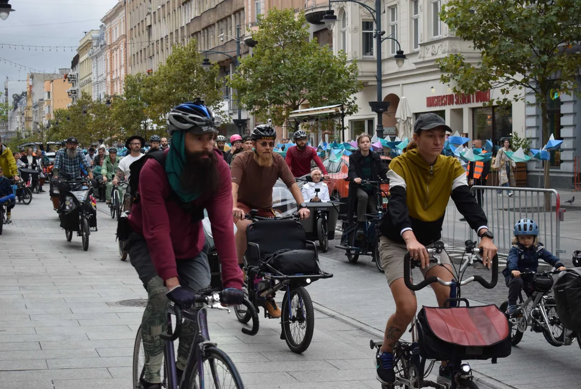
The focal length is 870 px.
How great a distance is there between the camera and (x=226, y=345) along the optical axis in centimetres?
737

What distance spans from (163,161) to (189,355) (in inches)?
36.8

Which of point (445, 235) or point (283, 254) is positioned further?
point (445, 235)

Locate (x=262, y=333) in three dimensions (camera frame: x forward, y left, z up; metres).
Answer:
(8.07, 0.25, -1.28)

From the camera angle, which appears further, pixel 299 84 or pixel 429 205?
pixel 299 84

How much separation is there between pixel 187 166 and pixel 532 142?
1043 inches

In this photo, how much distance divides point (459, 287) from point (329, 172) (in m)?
16.8

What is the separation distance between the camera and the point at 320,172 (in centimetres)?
1445

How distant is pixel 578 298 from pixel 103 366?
3.43m

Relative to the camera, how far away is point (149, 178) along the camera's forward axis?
4172mm

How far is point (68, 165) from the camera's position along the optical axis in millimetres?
16578

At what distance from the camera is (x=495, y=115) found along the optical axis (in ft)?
105

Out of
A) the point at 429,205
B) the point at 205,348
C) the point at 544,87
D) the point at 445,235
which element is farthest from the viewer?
the point at 544,87

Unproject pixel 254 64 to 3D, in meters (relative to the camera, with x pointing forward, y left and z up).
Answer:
(37.41, 1.55, 5.59)

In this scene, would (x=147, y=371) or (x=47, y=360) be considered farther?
(x=47, y=360)

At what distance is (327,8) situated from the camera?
44.8 m

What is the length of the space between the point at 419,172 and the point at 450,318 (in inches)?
43.3

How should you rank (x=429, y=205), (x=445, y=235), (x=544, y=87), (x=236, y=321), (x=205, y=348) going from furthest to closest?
(x=544, y=87) → (x=445, y=235) → (x=236, y=321) → (x=429, y=205) → (x=205, y=348)

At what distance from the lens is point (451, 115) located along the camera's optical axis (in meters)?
34.0

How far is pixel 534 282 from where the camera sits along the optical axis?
716 centimetres

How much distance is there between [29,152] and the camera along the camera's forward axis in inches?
1478

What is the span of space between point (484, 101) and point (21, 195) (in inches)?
644

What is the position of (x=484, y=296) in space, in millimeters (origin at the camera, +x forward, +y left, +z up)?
(9812, -2178, -1144)
